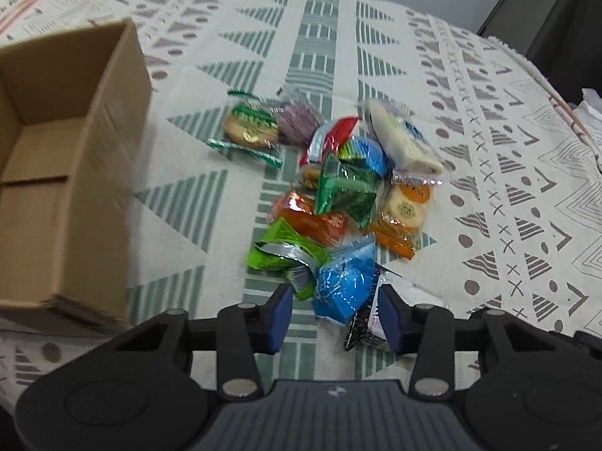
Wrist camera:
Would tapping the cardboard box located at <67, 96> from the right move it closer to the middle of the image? no
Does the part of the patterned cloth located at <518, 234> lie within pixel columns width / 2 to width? yes
